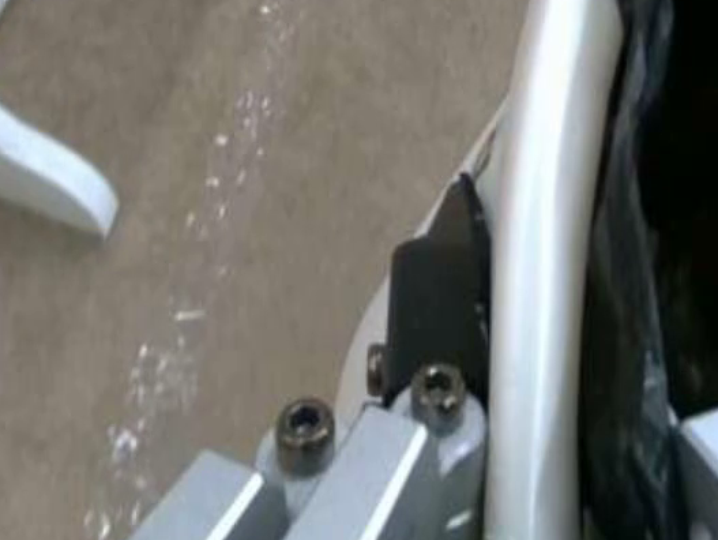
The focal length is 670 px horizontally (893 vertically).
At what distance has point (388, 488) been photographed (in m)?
0.078

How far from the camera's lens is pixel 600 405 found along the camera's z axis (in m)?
0.089

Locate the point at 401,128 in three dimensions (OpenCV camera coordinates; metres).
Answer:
(0.042, -0.103, 0.642)

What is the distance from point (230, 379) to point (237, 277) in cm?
6.6

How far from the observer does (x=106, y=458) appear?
1.610 ft

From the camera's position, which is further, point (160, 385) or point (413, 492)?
point (160, 385)

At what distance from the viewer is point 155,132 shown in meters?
0.587

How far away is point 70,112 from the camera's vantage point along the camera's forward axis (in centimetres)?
57.7

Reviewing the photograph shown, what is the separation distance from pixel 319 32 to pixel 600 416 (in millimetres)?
609

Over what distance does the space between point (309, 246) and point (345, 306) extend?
1.99 inches

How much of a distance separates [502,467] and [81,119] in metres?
0.561

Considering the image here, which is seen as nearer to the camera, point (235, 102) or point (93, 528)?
point (93, 528)

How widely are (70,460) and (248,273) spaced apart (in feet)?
0.534

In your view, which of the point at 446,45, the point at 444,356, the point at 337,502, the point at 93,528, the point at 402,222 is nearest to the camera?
the point at 337,502

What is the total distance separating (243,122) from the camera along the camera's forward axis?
608 mm

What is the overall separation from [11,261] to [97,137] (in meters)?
0.102

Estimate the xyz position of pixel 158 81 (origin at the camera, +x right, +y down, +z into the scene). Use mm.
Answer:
(-175, -126, 605)

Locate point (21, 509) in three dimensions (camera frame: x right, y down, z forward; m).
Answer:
(-0.221, 0.118, 0.469)

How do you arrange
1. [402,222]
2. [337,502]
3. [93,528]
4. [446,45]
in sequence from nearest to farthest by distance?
[337,502] → [93,528] → [402,222] → [446,45]

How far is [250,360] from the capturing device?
0.534m

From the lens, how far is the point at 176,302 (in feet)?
1.770

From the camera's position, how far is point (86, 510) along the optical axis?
47.7 centimetres

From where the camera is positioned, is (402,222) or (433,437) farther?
(402,222)
